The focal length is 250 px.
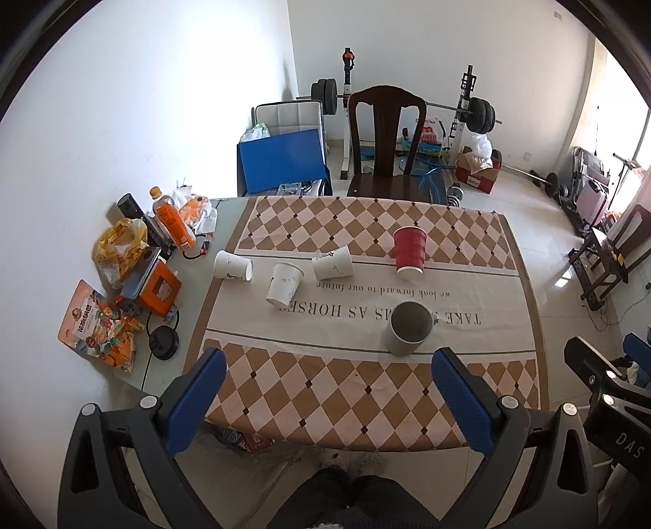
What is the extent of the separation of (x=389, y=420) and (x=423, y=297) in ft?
0.987

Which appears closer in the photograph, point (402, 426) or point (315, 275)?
point (402, 426)

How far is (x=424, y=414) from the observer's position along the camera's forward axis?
1.403 ft

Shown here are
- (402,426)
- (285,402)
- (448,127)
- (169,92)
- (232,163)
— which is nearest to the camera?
(402,426)

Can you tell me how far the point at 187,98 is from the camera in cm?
65.3

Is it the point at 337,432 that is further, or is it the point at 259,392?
the point at 259,392

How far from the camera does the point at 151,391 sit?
0.470 m

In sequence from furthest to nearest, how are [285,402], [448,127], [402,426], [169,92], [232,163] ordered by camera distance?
1. [448,127]
2. [232,163]
3. [169,92]
4. [285,402]
5. [402,426]

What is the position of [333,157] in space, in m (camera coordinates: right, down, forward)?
(0.059, -1.191, 2.313)

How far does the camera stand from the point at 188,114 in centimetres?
69.5

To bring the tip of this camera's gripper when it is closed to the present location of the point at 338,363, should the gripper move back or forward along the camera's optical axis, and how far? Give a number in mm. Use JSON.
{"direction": "forward", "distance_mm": 375}

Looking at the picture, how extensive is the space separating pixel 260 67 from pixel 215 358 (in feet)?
5.717

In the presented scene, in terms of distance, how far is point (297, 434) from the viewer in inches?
16.70

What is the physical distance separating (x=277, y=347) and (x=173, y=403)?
1.578 feet

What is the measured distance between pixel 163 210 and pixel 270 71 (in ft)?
4.797

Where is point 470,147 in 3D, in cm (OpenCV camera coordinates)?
(131.1, -117.9, 179.1)

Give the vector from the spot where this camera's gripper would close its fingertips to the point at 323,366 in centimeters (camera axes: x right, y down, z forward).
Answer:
(-0.7, 15.6, 37.4)

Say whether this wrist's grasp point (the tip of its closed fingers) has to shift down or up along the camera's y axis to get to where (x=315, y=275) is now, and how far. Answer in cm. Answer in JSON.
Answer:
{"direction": "up", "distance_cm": 3.7}

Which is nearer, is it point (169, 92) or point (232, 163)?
point (169, 92)

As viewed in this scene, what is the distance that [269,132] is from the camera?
1.307 metres

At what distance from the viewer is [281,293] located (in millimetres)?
549

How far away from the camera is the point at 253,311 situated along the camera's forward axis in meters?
0.585

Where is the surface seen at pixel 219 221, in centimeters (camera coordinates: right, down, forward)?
(-36.3, -18.7, 77.6)

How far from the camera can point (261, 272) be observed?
649mm

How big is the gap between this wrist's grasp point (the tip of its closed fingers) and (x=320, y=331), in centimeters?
42.8

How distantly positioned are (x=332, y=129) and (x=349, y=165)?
1.598 ft

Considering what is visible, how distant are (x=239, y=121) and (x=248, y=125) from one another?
0.132m
